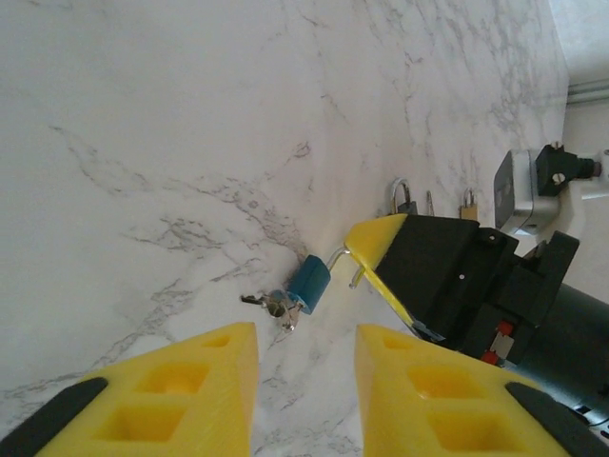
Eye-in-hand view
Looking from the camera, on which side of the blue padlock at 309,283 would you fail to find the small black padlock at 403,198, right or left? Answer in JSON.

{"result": "left"}

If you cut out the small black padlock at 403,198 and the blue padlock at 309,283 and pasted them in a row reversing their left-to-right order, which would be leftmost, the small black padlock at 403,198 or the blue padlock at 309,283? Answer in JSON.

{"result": "the small black padlock"}

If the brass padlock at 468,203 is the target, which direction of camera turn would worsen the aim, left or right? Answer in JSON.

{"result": "left"}

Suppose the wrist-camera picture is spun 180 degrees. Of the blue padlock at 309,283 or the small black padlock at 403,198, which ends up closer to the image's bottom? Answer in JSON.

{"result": "the small black padlock"}

